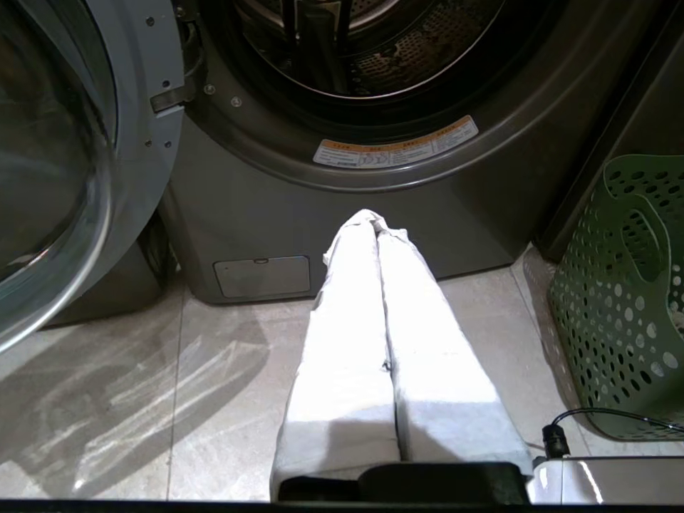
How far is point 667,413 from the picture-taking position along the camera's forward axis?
24.13 inches

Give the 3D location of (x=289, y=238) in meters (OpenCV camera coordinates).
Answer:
(-0.084, -0.030, 0.736)

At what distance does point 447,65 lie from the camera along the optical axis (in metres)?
0.711

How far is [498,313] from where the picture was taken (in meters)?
0.894

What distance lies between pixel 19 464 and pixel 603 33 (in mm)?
1019

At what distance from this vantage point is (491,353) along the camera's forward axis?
32.99 inches

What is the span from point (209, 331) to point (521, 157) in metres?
0.606

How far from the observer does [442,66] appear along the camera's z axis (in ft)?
2.363

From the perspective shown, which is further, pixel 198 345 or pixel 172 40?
pixel 198 345

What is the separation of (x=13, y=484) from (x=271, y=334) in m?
0.448

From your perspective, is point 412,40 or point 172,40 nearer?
point 172,40

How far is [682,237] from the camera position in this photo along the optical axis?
0.831m

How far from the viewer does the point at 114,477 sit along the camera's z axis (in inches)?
26.98

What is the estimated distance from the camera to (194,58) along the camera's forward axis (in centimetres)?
49.7

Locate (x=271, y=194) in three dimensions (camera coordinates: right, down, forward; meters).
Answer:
(-0.101, -0.088, 0.656)

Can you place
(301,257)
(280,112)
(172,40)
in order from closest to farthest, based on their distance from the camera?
(172,40) < (280,112) < (301,257)

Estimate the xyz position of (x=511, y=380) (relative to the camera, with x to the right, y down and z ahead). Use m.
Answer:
(0.295, 0.216, 0.810)

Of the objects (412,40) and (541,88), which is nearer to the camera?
(541,88)

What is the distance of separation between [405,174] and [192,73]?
331mm

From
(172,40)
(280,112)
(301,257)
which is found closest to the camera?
(172,40)

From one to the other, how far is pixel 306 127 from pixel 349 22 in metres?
0.535

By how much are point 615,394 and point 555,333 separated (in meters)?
0.195

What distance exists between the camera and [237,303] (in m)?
0.880
